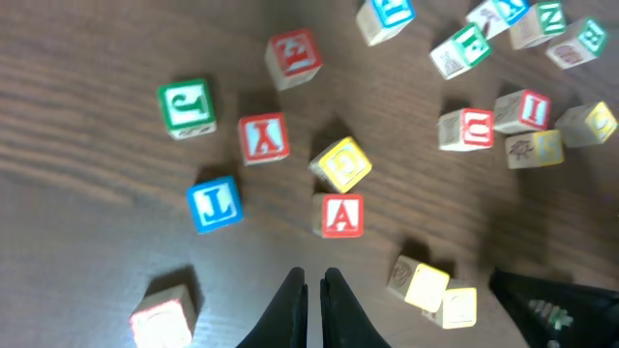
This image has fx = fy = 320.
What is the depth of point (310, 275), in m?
0.247
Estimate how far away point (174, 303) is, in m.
0.196
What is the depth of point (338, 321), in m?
0.063
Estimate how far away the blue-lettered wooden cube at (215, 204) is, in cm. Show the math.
Actual size ≈ 3.1 cm
Edges: (192, 212), (239, 197)
Size in pixels = sqrt((239 - 192)^2 + (212 - 197)^2) = 49 px
Distance = focal length * actual size / size in pixels = 320 * 3.1 / 49 = 20.2 cm
